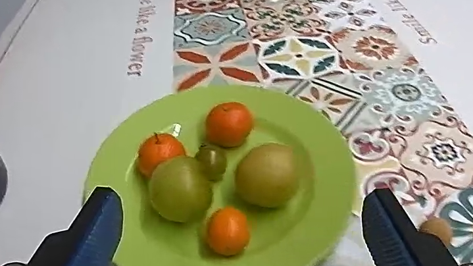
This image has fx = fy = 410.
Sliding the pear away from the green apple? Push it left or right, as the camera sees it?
right
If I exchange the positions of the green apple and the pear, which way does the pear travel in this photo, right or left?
left
